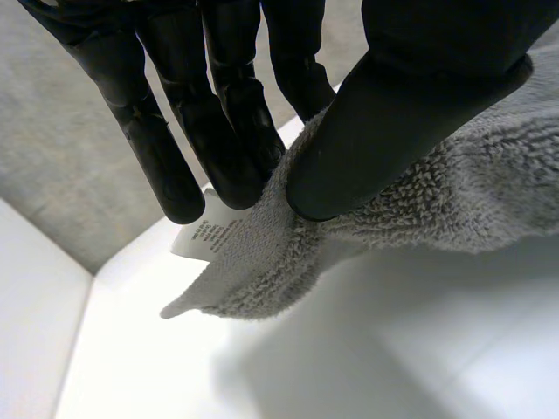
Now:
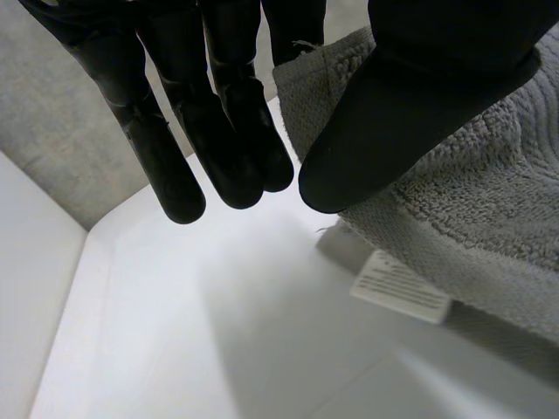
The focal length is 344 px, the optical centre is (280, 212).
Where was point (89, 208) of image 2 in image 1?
[94, 252]
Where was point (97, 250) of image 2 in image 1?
[102, 298]
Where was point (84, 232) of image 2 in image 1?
[90, 277]
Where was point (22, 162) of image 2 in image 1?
[28, 212]
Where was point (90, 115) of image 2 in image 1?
[93, 163]
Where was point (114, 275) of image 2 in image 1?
[119, 327]
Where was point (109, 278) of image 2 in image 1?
[114, 330]
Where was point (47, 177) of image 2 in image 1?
[53, 225]
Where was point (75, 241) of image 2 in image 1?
[81, 287]
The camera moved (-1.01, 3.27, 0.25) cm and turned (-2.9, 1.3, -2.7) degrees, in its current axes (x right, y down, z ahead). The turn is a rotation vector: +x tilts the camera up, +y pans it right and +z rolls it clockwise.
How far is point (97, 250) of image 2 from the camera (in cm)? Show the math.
Same point in image 1: (102, 298)
Lens distortion: small
With the camera's turn undone = (102, 298) rotated by (2.9, -1.3, 2.7) degrees = (90, 272)
Disparity in y = 272 − 250 = 22 px
Pixels from centre = 272 − 212 = 60 px
Depth = (focal length × move down − pixels from centre × move ahead) / disparity = (344 × 3.27 − 60 × 0.25) / 22 = (1124.88 − 15) / 22 = 1109.88 / 22 = 50.4 cm
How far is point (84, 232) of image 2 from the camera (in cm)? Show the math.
Same point in image 1: (90, 277)
Lens distortion: small
With the camera's turn undone = (90, 277) rotated by (2.9, -1.3, 2.7) degrees = (79, 251)
Disparity in y = 251 − 232 = 19 px
Pixels from centre = 251 − 212 = 39 px
Depth = (focal length × move down − pixels from centre × move ahead) / disparity = (344 × 3.27 − 39 × 0.25) / 19 = (1124.88 − 9.75) / 19 = 1115.13 / 19 = 58.7 cm
